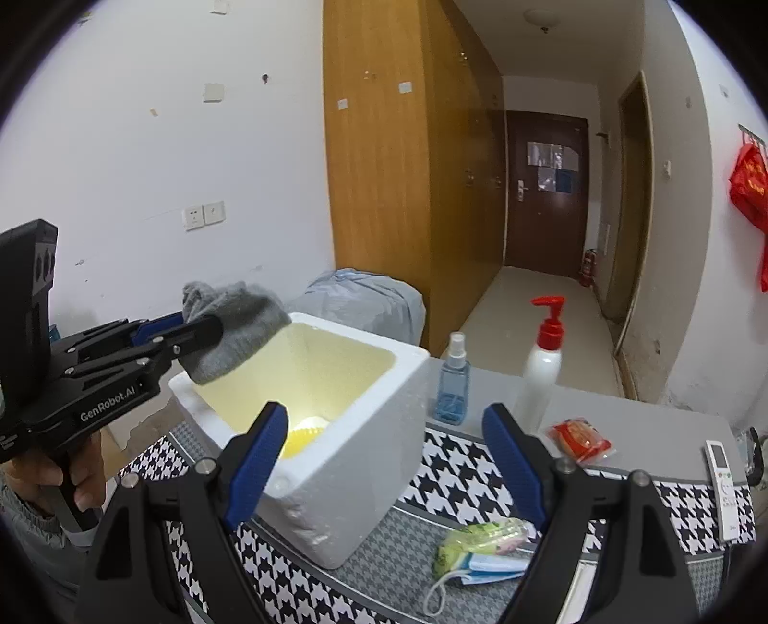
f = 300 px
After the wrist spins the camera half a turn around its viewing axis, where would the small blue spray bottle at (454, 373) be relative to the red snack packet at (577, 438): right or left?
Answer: right
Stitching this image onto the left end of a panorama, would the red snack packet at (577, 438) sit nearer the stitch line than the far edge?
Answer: yes
